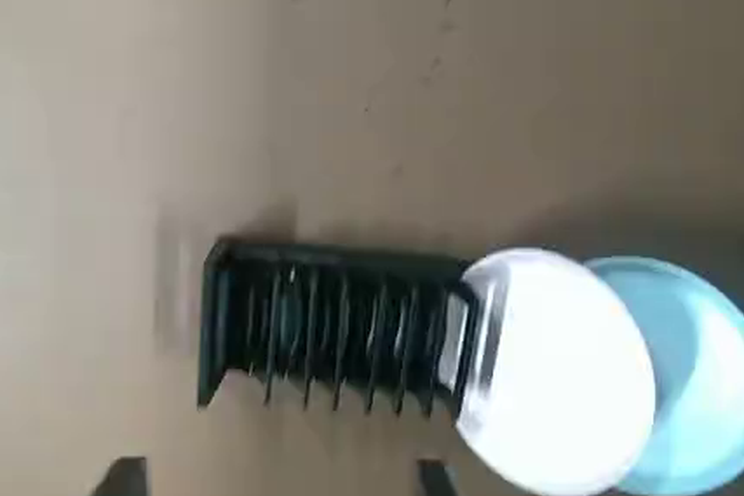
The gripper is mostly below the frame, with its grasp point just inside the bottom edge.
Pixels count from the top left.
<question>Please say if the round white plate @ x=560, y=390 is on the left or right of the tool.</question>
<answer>right</answer>
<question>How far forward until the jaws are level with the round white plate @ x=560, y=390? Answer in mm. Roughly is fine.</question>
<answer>368</answer>
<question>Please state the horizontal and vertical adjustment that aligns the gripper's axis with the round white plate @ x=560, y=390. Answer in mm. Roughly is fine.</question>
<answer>196 right / 103 down</answer>
